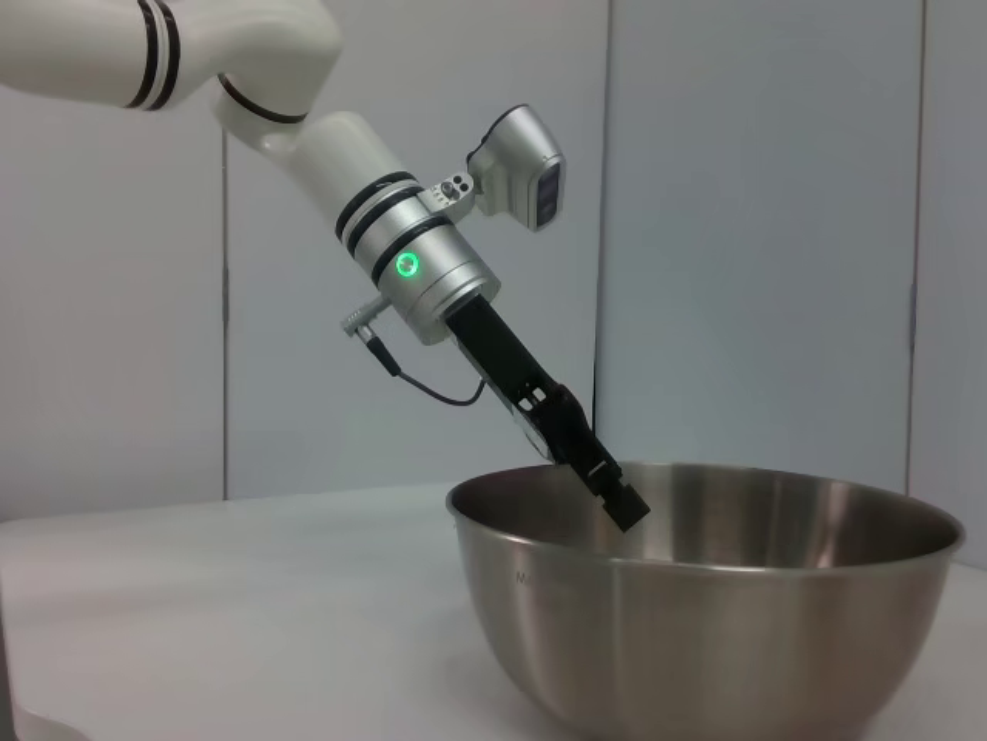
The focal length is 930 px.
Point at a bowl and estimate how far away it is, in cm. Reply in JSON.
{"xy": [708, 618], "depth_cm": 31.6}
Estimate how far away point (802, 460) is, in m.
0.789
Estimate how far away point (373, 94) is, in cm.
89.1
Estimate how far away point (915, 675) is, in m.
0.455
